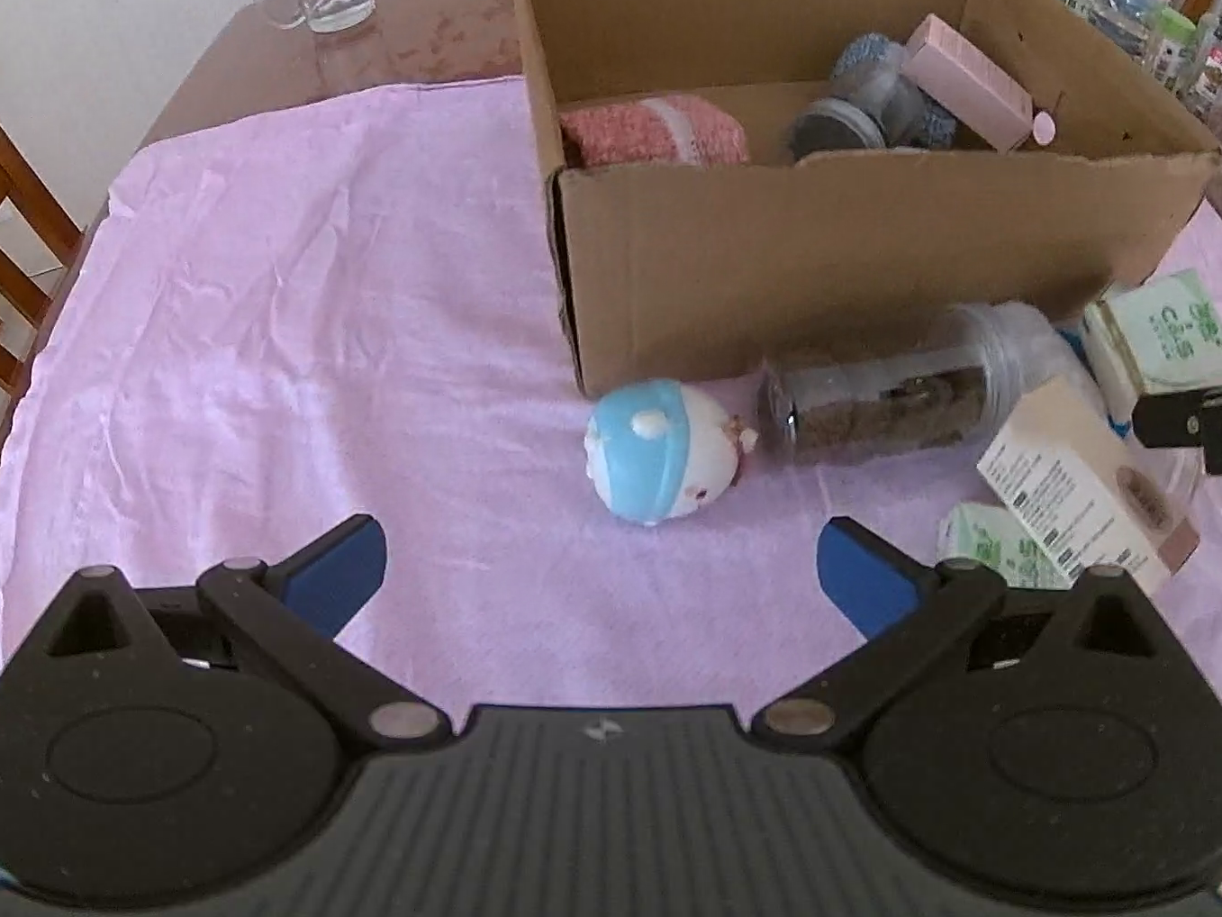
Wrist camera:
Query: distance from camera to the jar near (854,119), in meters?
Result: 0.276 m
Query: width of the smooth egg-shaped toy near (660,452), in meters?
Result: 0.048 m
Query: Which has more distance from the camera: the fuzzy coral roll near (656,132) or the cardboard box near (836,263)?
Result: the fuzzy coral roll
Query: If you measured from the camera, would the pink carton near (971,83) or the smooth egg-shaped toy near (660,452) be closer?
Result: the smooth egg-shaped toy
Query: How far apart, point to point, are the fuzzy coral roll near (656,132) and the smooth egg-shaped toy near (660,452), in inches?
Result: 6.6 in
